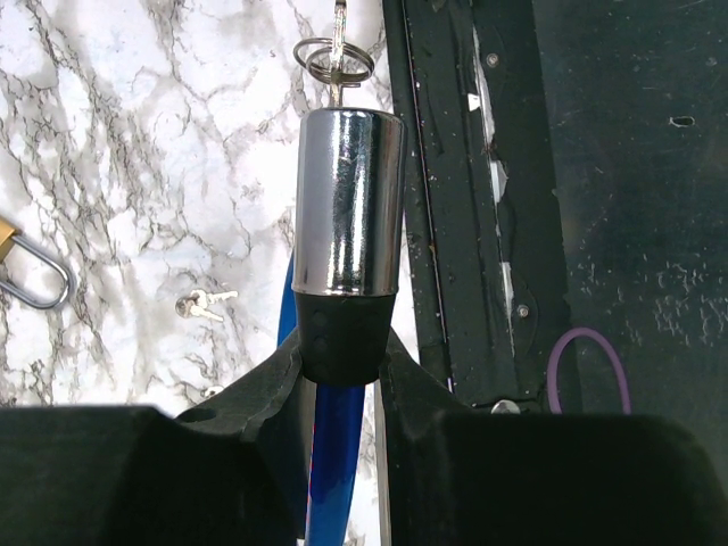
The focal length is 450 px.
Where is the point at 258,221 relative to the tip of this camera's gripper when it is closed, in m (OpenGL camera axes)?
(-0.094, 0.072, -0.266)

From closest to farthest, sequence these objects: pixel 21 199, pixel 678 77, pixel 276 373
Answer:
pixel 276 373 → pixel 21 199 → pixel 678 77

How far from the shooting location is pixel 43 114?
402 mm

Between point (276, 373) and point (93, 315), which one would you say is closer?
point (276, 373)

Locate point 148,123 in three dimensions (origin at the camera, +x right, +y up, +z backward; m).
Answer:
(-0.202, 0.143, -0.407)

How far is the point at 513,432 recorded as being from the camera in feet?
0.11

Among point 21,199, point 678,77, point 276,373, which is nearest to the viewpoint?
point 276,373

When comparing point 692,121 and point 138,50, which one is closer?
point 138,50

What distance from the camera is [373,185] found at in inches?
3.73

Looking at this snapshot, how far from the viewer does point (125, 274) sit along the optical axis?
40.9 cm

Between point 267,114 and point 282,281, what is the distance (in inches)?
6.15

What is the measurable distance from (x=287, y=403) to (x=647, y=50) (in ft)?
1.68

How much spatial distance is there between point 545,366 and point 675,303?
0.15m

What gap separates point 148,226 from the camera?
16.12 inches

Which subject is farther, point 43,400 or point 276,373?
point 43,400

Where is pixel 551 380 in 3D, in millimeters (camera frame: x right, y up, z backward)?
(177, -98, -428)

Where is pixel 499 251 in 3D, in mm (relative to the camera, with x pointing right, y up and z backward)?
(128, 25, -428)

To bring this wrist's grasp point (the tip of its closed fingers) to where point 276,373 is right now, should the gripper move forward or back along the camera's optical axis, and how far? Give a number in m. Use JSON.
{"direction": "back", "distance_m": 0.051}

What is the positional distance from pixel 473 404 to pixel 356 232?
0.38 meters

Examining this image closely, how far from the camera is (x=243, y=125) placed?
0.41 meters

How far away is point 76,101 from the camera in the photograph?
1.323 feet

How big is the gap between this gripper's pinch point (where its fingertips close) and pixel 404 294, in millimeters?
279

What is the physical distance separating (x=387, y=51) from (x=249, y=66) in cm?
13.0

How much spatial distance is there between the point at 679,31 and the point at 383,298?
512 mm

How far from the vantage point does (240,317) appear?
0.42m

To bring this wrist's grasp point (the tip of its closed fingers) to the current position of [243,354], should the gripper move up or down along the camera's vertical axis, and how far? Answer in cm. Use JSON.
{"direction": "down", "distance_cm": 5.2}

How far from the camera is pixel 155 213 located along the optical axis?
409 mm
